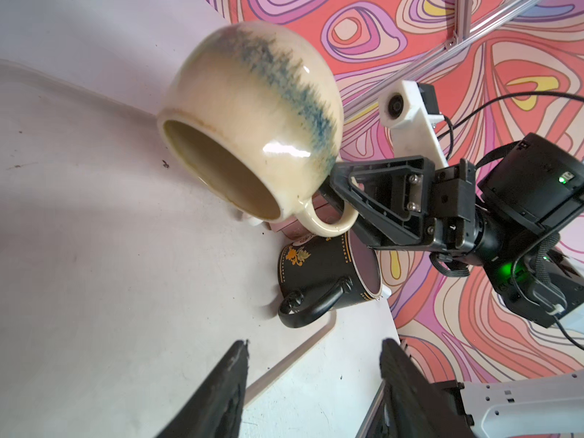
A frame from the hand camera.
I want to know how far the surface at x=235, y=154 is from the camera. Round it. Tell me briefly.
Its depth is about 13 centimeters.
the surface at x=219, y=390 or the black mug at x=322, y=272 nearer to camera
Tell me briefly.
Going with the surface at x=219, y=390.
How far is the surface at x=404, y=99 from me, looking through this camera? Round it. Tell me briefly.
I'd estimate 20 centimeters.
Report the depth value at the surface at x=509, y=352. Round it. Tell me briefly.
I'd say 57 centimeters.
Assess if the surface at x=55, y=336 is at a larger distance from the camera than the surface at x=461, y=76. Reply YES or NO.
NO.
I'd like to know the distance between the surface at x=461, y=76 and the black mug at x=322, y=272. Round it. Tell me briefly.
It's about 75 centimeters.
